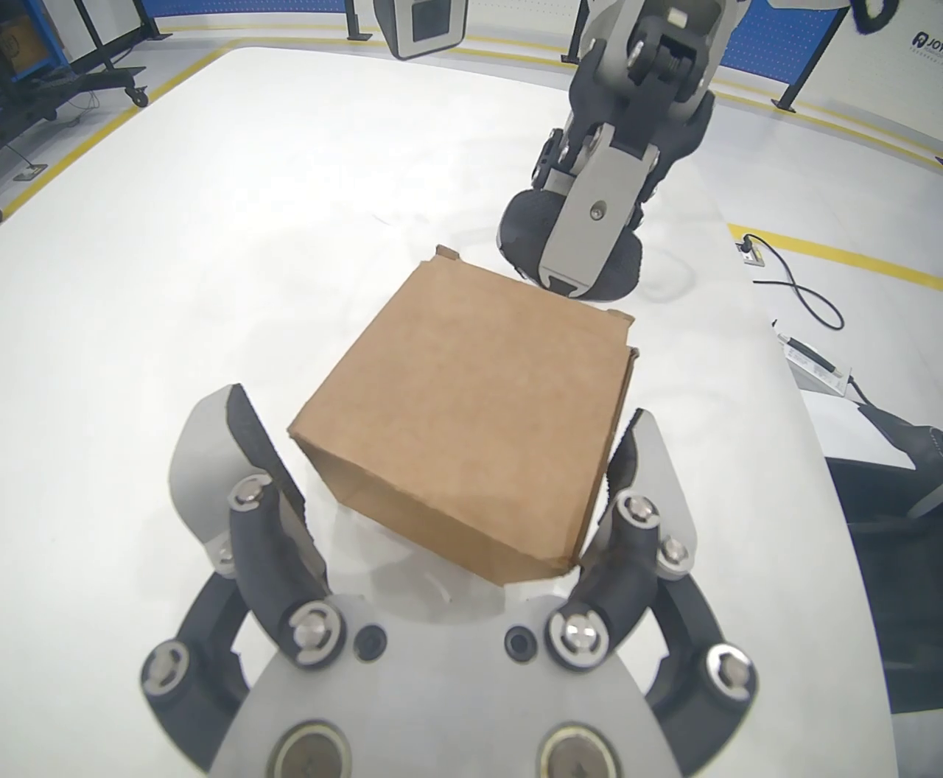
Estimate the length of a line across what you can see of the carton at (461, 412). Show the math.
Physical size ≈ 8.3 cm
Opposite edges: (335, 366), (604, 465)
Size in the image = √((604 − 335)² + (465 − 366)²) = 287 px
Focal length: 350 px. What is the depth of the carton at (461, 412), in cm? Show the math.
Depth = focal length × physical size / size in the image = 350 × 8.3 / 287 = 10.1 cm
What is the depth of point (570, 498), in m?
0.091
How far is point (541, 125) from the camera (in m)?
0.375
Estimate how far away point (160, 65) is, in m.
1.941
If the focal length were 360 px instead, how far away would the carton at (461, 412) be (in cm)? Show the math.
Depth = focal length × physical size / size in the image = 360 × 8.3 / 287 = 10.4 cm
